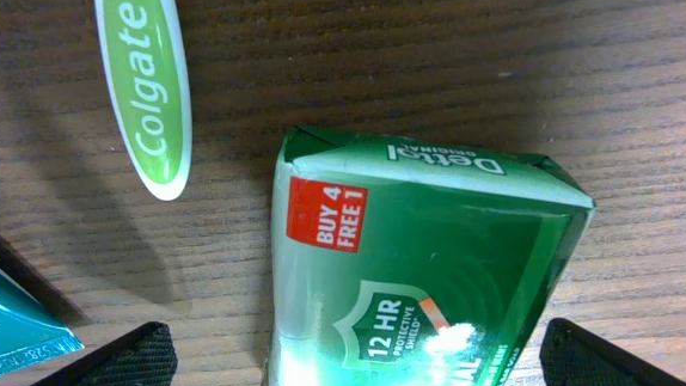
Q1. To aim at the green-and-white soap box located at (423, 300), where should the TCP go, across and up or down in centimeters? Tell me briefly.
A1. Shift it 1 centimeter to the right and 3 centimeters up.

